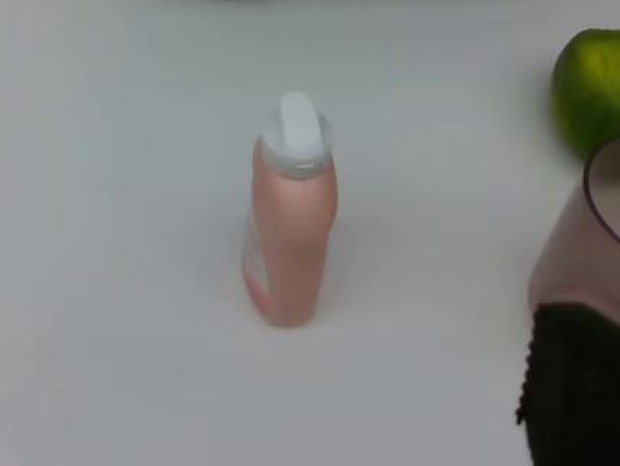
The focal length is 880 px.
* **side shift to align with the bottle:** 28 mm to the right
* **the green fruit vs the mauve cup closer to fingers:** The mauve cup
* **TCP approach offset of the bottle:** 197 mm
